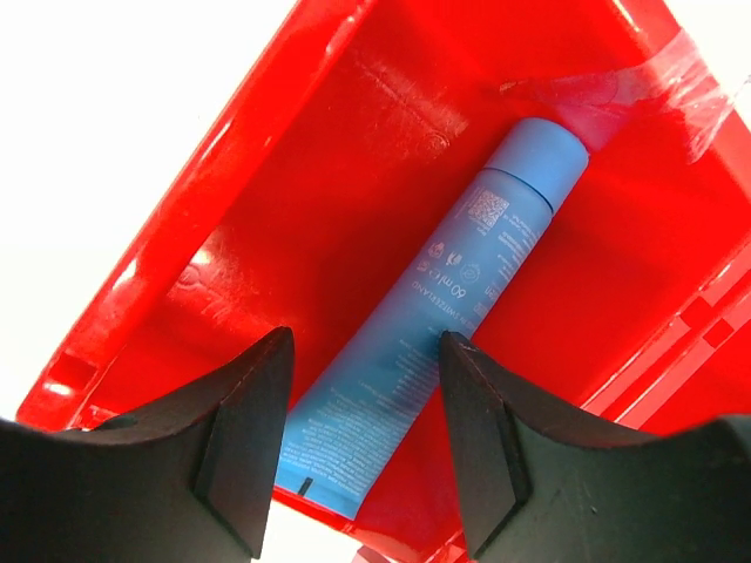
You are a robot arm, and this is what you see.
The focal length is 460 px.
**How far left or right should I steer the arm to line up with the blue toothpaste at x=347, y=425? Reply in plain English.**
For the blue toothpaste: 5mm to the left.

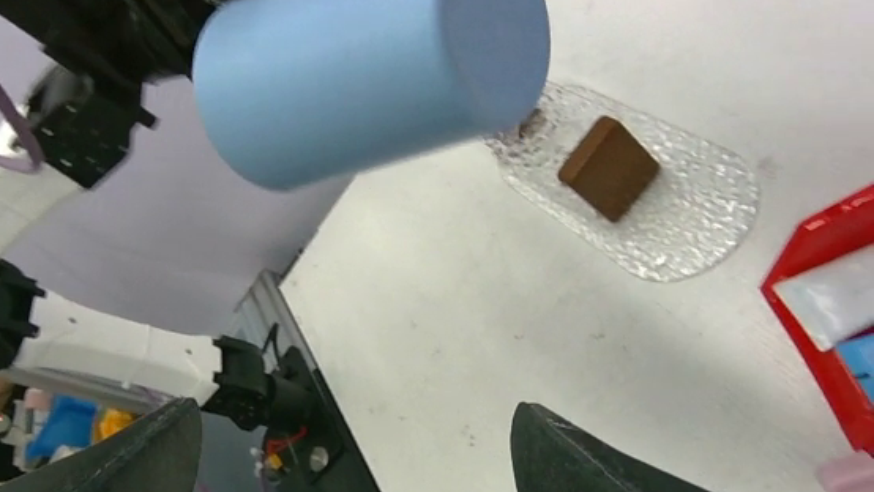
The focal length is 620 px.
**How far left or right should I steer the arm to line up with the small brown block at x=609, y=169? Reply in plain English.**
For the small brown block at x=609, y=169: 199mm to the right.

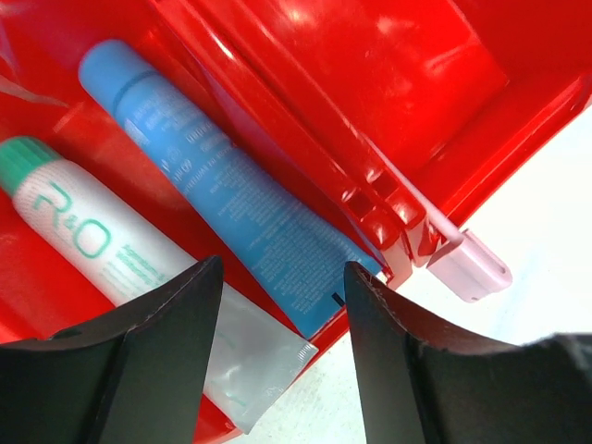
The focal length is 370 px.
**How far left or right should I steer the arm to line up with the blue toothpaste? Reply in plain English.**
For the blue toothpaste: 4mm to the right.

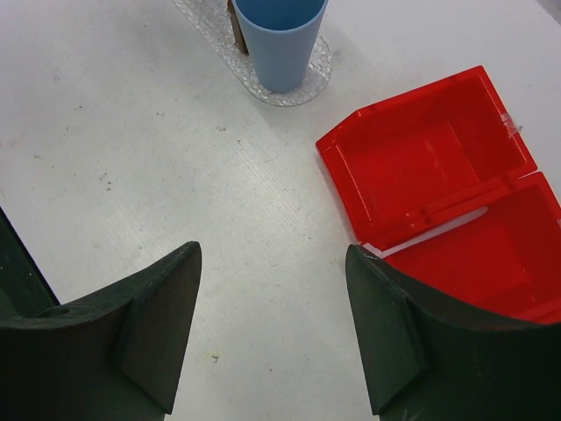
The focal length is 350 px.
**How far left or right should I steer the arm to line up with the blue cup? Reply in plain English.**
For the blue cup: 16mm to the right.

